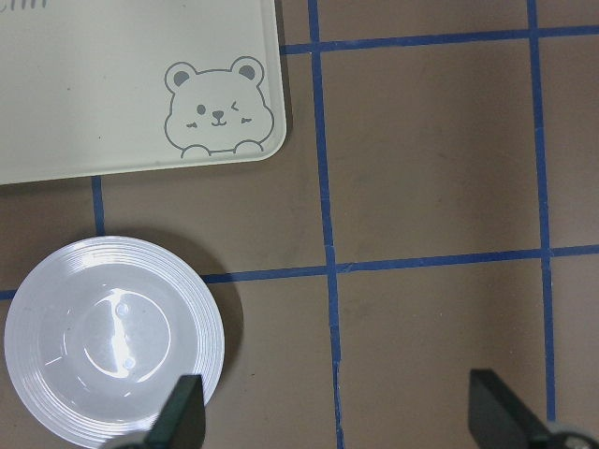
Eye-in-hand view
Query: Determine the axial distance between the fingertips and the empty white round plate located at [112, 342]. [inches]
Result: 11.8 in
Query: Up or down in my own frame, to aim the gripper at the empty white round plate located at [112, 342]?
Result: down
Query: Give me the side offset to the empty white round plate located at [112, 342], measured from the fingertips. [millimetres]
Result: left 217 mm
